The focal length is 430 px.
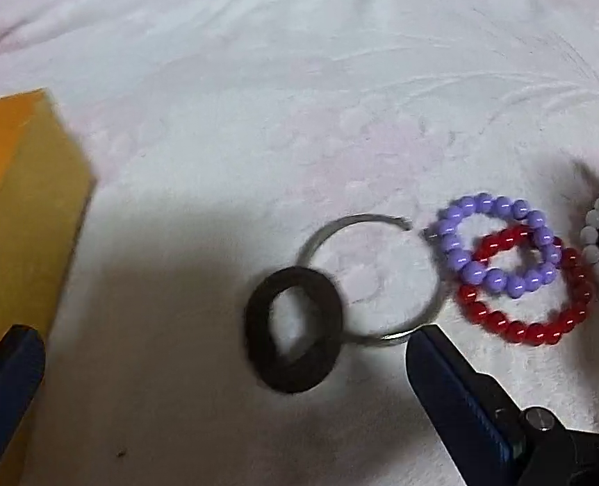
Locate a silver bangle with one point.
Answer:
(373, 279)

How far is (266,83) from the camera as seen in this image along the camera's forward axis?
262mm

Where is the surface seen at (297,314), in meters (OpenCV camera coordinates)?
(-0.001, 0.029, 0.170)

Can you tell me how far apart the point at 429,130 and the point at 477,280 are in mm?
99

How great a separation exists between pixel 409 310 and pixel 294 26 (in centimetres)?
25.1

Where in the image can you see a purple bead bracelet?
[495,244]

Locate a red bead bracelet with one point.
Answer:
[529, 296]

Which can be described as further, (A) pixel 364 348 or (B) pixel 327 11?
(B) pixel 327 11

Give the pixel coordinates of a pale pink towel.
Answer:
(293,78)

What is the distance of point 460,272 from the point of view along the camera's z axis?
0.171 m

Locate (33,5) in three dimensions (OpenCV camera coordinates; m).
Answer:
(-0.312, -0.287, 0.382)

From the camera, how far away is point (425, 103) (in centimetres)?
24.1

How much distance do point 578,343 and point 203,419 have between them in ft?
0.515

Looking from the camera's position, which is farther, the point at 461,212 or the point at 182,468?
the point at 461,212

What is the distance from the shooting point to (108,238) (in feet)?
0.653

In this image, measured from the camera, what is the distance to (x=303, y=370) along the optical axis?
155 millimetres

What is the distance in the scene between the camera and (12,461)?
0.402 ft

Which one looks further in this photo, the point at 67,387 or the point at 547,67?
the point at 547,67

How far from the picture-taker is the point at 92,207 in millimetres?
211

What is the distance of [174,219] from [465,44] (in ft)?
0.823

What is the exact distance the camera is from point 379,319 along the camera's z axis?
0.168 meters

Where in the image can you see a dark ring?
(294,331)
